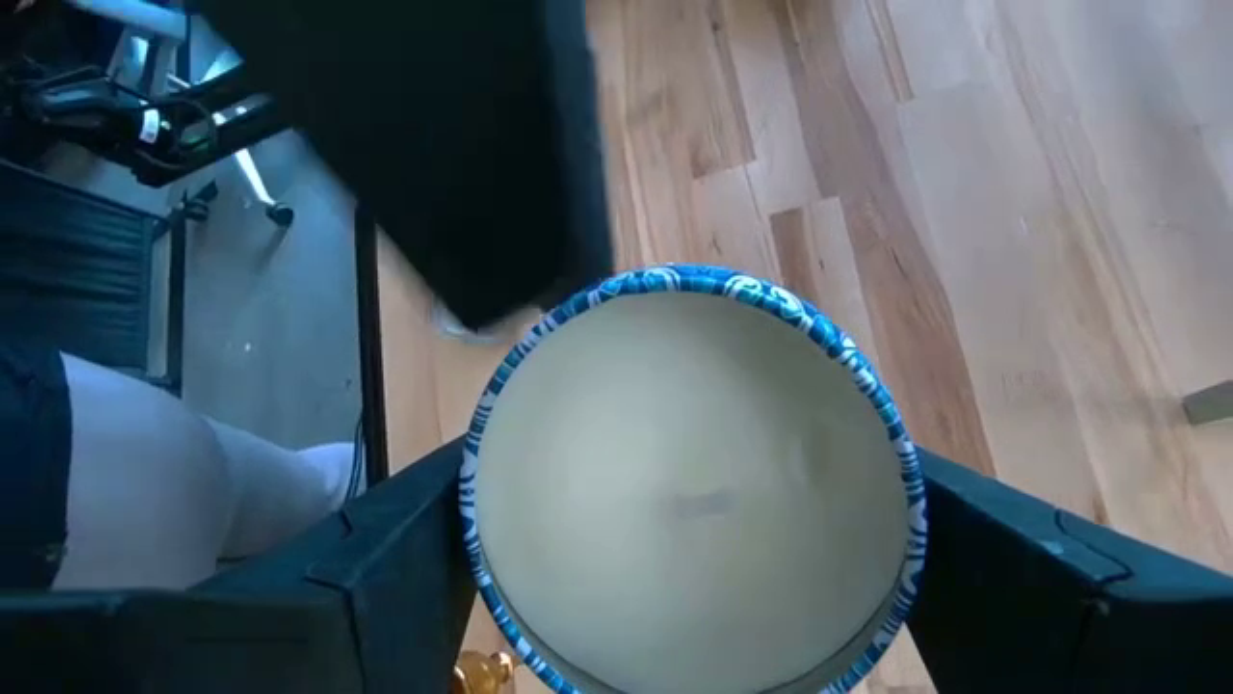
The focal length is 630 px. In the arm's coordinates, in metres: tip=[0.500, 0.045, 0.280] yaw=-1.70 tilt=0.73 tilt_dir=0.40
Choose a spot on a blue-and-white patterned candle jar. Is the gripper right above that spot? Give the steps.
Blue-and-white patterned candle jar: pixel (688, 504)
Going straight down, the gripper lands at: (689, 455)
Offset right in the picture ≈ 0.005 m
Offset up in the picture ≈ -0.008 m
Picture right, in the arm's axes = (cos(yaw), sin(yaw)) = (cos(-1.70), sin(-1.70)) = (-0.129, -0.992)
Picture up, in the arm's axes = (-sin(yaw), cos(yaw)) = (0.992, -0.129)
Move = offset right * picture right + offset up * picture up = 0.005 * (-0.129, -0.992) + (-0.008) * (0.992, -0.129) = (-0.009, -0.004) m
Target = tip + move = (0.500, 0.045) + (-0.009, -0.004) = (0.491, 0.041) m
Length of the move = sqrt((-0.009)^2 + (-0.004)^2) = 0.010 m
Lined up (within 0.02 m)? 0.010 < 0.02, so yes
